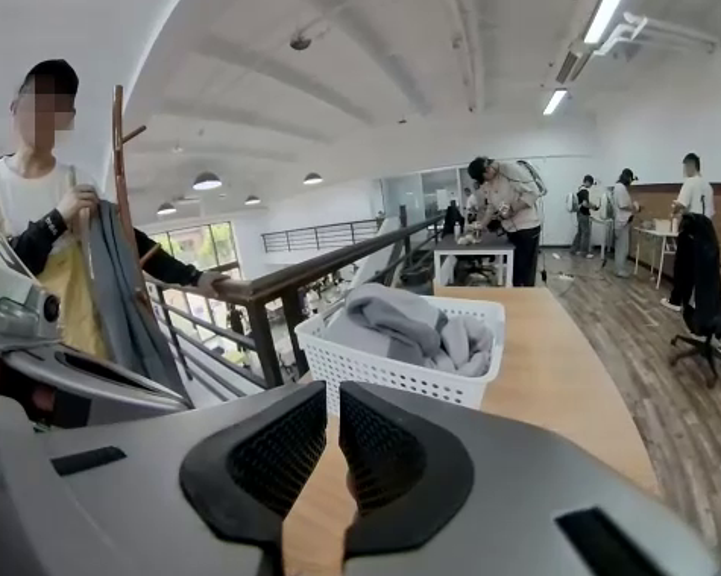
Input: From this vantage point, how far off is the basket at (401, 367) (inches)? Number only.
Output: 11.6
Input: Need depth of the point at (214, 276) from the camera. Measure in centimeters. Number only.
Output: 71.2
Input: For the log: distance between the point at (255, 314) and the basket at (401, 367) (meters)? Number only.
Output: 0.496
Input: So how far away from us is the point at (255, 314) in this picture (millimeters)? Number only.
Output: 633
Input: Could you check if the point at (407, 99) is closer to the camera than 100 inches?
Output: No
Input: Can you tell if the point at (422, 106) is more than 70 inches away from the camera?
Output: Yes
